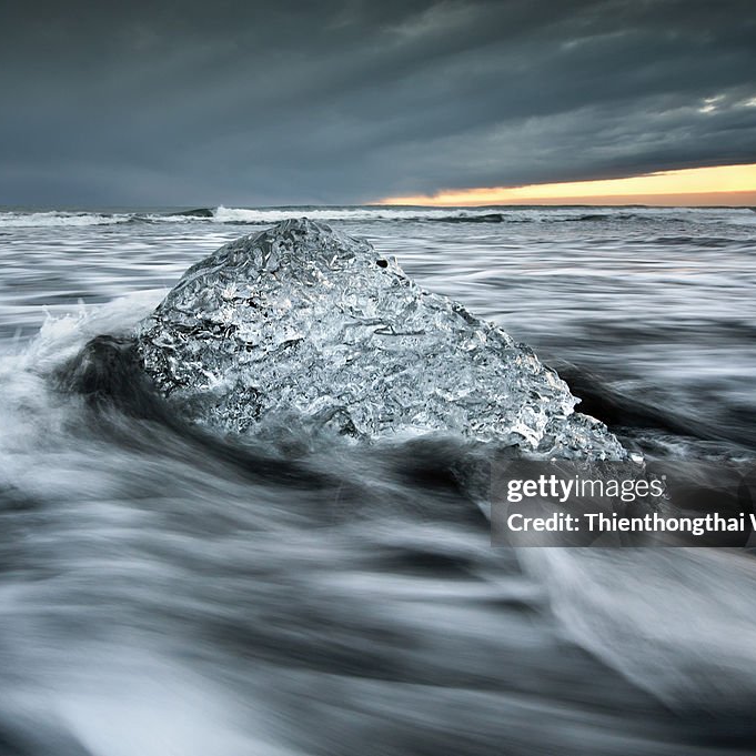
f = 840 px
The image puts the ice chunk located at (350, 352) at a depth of 171 centimetres.
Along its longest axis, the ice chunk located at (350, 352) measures 100 centimetres.
